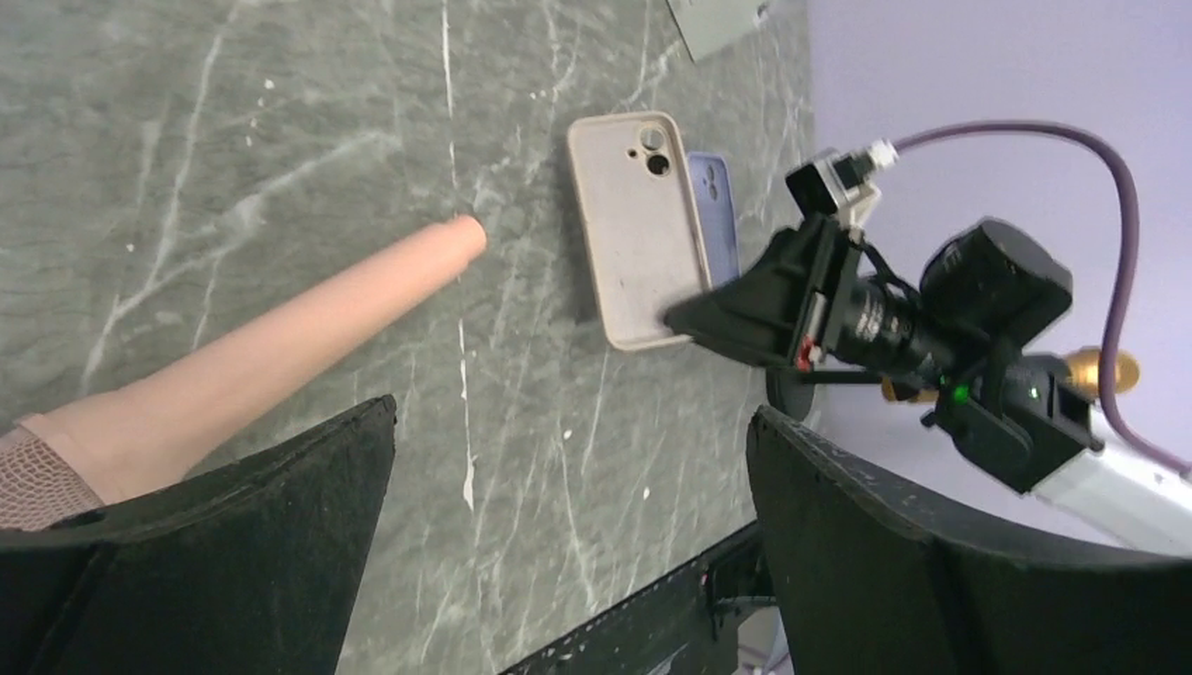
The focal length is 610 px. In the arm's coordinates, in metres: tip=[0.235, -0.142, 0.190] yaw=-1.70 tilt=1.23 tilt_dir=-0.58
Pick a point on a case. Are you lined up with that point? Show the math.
Case: at (636, 232)
Going straight down, the gripper lands at: (283, 410)
Error right in the picture: about 0.197 m
Error up in the picture: about 0.117 m
Picture right, in the arm's axes = (cos(yaw), sin(yaw)) = (cos(-1.70), sin(-1.70)) = (-0.129, -0.992)
Picture up, in the arm's axes = (-sin(yaw), cos(yaw)) = (0.992, -0.129)
Move = error right * picture right + error up * picture up = 0.197 * (-0.129, -0.992) + 0.117 * (0.992, -0.129) = (0.091, -0.211) m
Goal = tip + move = (0.235, -0.142) + (0.091, -0.211) = (0.326, -0.353) m
Distance to move = sqrt(0.091^2 + (-0.211)^2) = 0.230 m
Lined up (within 0.02 m)? 0.230 >= 0.02, so no
